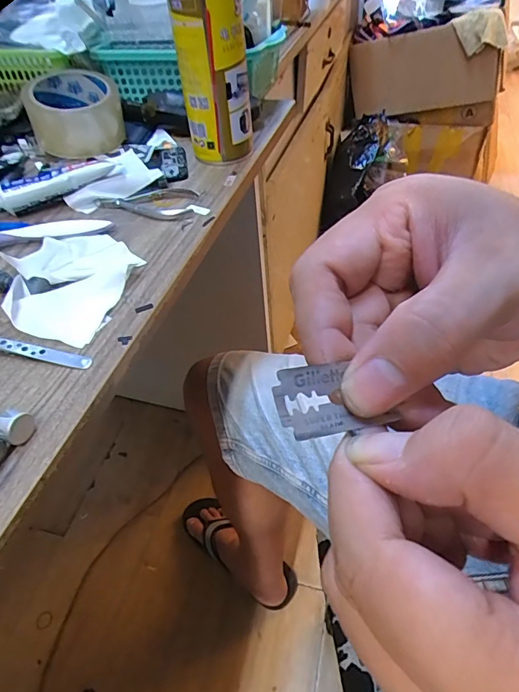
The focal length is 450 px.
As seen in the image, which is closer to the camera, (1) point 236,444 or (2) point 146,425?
(1) point 236,444

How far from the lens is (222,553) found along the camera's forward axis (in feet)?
2.848

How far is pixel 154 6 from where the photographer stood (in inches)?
21.40

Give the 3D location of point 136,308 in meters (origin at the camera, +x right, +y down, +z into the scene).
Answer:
(-0.091, -0.028, 0.332)

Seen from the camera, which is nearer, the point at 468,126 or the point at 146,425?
the point at 146,425

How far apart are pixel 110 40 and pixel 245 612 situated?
960 millimetres

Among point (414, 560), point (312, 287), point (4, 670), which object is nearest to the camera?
point (414, 560)

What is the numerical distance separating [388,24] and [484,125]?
0.462 meters

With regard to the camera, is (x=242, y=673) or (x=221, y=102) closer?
(x=221, y=102)

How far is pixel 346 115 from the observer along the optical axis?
1556mm

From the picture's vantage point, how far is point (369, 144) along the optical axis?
51.16 inches

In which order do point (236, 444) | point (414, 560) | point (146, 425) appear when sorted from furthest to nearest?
point (146, 425)
point (236, 444)
point (414, 560)

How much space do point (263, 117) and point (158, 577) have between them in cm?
85.7

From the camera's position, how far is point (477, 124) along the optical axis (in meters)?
1.513

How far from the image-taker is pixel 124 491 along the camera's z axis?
1.033 m

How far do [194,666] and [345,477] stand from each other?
0.891 meters

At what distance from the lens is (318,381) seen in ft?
0.454

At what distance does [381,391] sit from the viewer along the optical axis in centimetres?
13.5

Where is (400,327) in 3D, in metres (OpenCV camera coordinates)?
(0.042, -0.006, 0.133)

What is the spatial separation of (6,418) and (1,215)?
273 millimetres

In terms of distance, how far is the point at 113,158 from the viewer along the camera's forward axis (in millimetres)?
491

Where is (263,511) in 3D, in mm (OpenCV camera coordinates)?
(6, 243, 663)

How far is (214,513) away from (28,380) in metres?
0.744
